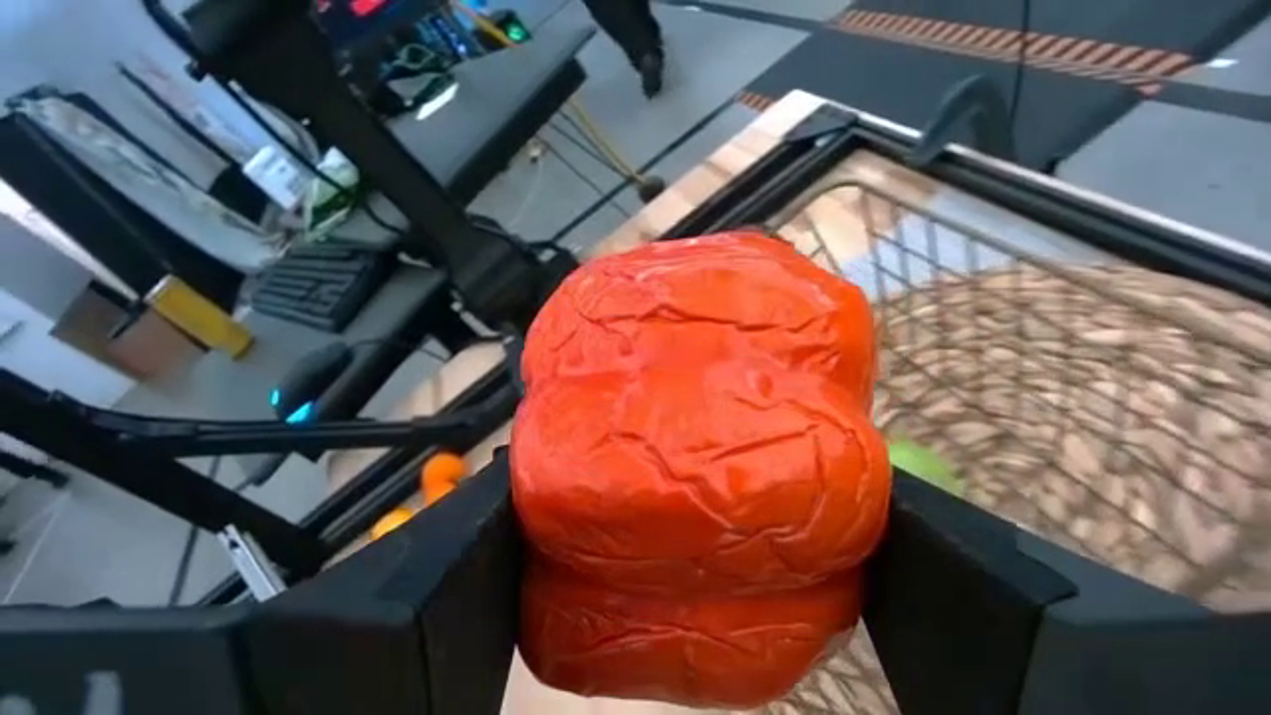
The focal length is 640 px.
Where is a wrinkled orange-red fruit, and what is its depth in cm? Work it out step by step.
Location: (704, 473)
Endpoints: (512, 481), (887, 462)
Size in pixels = √((887 − 512)² + (481 − 462)²) = 375 px
Actual size ≈ 4.7 cm
Distance from the camera = focal length × actual size / size in pixels = 640 × 4.7 / 375 = 8.0 cm
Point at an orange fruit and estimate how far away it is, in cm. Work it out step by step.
Location: (443, 469)
Endpoints: (421, 487), (462, 459)
Size in pixels = √((462 − 421)² + (487 − 459)²) = 50 px
Actual size ≈ 4.6 cm
Distance from the camera = focal length × actual size / size in pixels = 640 × 4.6 / 50 = 58.9 cm
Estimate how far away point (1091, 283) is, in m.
0.409
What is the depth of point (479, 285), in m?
0.580
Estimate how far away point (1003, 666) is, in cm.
6.4
